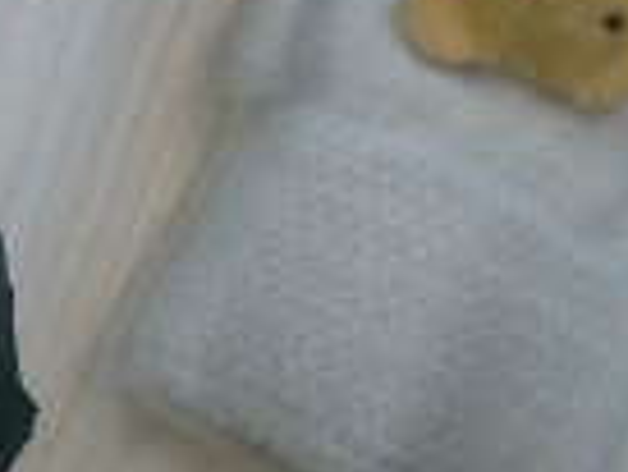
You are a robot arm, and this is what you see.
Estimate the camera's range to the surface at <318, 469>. 5.5 inches
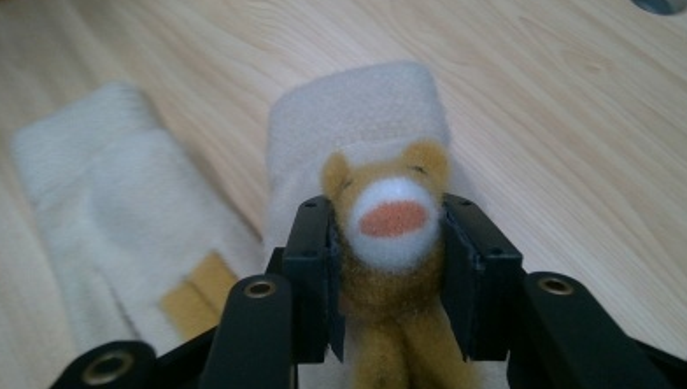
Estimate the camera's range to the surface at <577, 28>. 10.5 inches
